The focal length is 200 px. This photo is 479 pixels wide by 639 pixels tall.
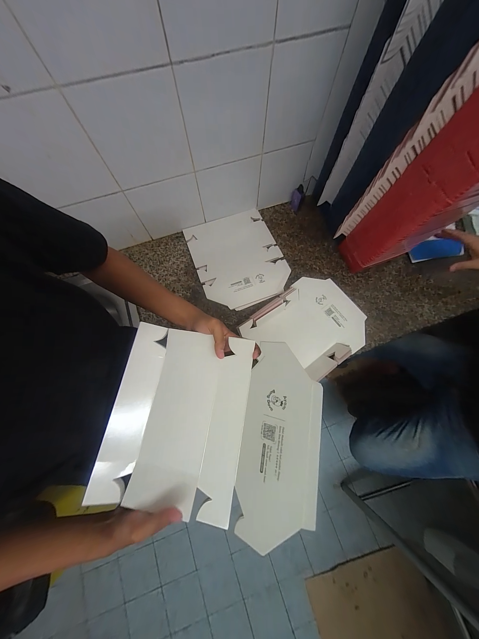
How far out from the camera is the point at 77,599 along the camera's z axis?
1067 millimetres

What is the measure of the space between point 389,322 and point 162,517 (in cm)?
74.0

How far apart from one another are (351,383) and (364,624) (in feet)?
3.791

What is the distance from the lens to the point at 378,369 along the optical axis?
132.0 centimetres

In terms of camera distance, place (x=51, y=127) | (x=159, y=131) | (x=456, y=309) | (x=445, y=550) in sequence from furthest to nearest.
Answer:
(x=445, y=550) → (x=456, y=309) → (x=159, y=131) → (x=51, y=127)

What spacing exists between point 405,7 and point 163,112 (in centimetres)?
43.9

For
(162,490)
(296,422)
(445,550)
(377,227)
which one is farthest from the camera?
(445,550)

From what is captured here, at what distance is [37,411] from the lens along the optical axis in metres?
0.320

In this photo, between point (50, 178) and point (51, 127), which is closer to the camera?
point (51, 127)

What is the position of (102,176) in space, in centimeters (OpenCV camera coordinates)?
(-33.5, -34.9, 49.6)

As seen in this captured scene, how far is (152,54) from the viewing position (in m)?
0.373

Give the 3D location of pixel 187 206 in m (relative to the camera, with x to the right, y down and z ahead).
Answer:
(-0.158, -0.346, 0.621)

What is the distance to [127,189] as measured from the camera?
54.3cm

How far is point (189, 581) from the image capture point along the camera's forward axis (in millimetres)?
1093

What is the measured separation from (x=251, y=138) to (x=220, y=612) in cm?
211.3

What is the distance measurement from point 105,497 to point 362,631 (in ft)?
5.459

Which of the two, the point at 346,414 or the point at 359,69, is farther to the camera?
the point at 346,414

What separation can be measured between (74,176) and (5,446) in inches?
21.80

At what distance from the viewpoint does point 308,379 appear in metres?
0.294

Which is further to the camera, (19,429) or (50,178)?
(50,178)

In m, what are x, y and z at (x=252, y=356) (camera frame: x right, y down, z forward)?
(0.023, 0.065, 0.361)

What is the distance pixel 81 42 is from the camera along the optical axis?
375 mm

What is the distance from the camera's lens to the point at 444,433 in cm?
68.6
